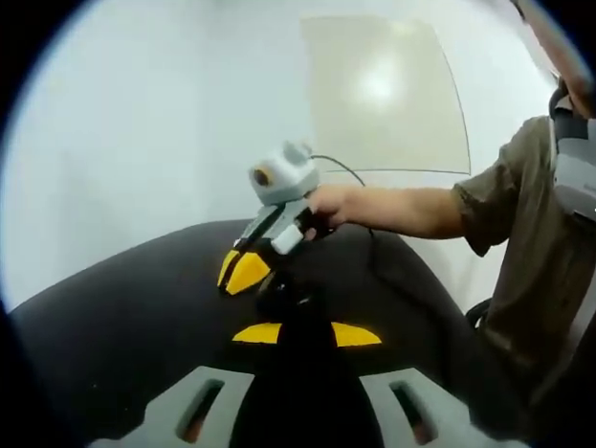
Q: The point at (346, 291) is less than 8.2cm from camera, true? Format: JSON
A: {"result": false}
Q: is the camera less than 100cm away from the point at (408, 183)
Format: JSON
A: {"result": true}
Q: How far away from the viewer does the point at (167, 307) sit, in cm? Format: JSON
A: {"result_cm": 17}
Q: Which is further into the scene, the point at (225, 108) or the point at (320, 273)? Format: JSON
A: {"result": "point at (225, 108)"}
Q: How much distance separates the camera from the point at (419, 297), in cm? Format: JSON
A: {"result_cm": 15}
